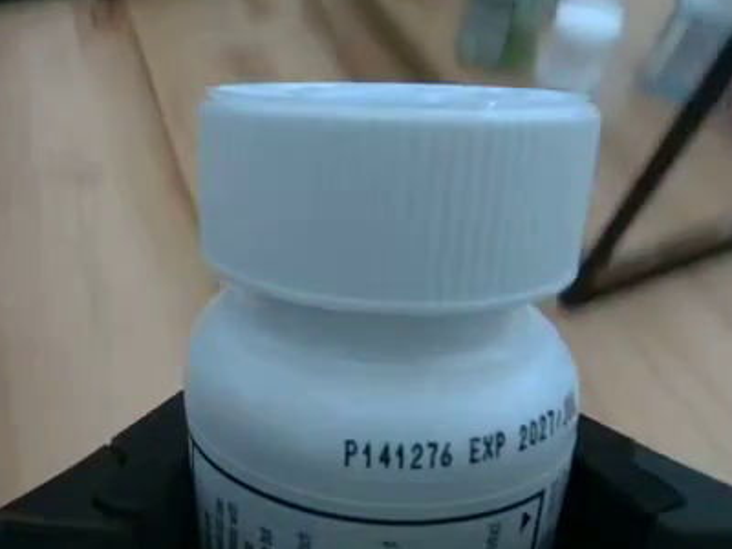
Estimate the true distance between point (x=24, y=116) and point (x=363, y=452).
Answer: 0.449m
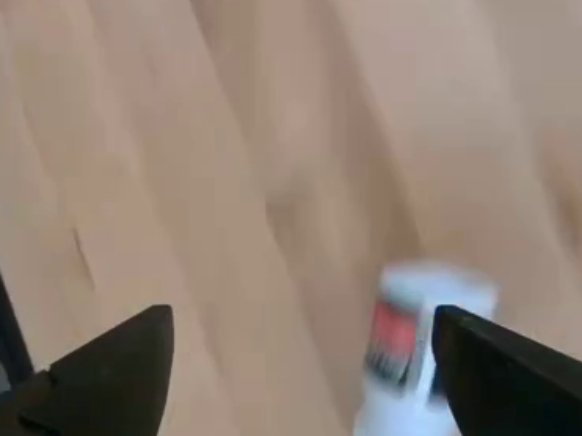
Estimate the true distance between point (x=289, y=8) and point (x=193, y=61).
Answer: 0.043m
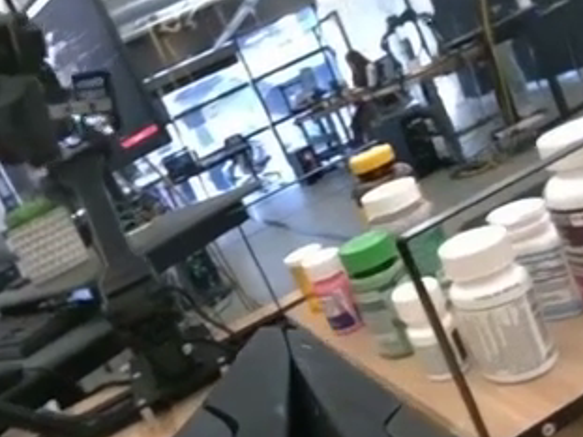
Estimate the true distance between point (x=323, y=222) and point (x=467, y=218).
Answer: 4.082m
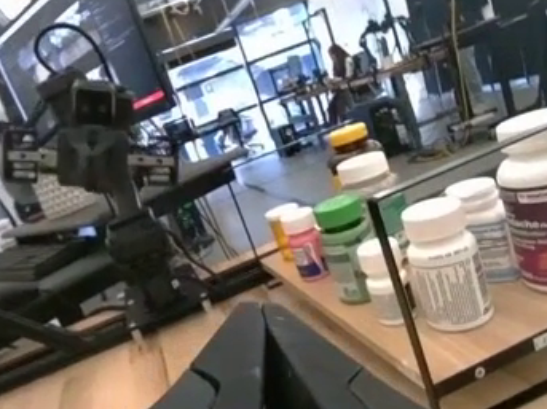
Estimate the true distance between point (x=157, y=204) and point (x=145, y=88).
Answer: 0.254m
